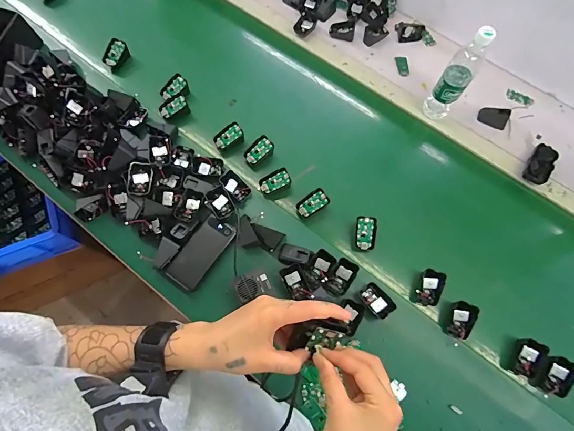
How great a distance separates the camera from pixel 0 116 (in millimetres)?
728

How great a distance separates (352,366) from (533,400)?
1.785ft

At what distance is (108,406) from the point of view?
0.793 ft

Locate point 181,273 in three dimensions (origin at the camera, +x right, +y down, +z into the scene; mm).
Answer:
(-213, 117, 665)

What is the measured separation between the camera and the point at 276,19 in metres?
0.92

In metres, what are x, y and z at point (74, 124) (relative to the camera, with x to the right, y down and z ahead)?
(-0.473, -0.203, 0.735)

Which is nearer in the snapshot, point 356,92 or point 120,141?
point 120,141

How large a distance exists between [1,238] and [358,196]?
105.8 centimetres

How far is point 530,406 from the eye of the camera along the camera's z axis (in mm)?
625

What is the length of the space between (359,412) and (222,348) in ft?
0.47

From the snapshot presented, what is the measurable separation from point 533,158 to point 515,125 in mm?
113

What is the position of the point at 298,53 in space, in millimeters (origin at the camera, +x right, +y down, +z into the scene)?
(32, -438, 892)

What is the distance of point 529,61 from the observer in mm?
901

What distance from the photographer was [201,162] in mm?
727

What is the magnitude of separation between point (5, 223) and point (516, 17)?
5.139ft

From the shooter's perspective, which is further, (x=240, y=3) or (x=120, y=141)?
(x=240, y=3)

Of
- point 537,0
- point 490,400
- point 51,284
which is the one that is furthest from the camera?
point 51,284

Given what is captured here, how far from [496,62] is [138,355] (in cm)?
111.0

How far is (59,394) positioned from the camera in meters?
0.24

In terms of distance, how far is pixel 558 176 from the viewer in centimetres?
78.0

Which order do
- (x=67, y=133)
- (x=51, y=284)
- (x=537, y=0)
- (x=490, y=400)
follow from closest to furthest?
(x=490, y=400) → (x=67, y=133) → (x=537, y=0) → (x=51, y=284)

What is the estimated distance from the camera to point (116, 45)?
83.8 cm

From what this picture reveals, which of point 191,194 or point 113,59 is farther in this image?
point 113,59
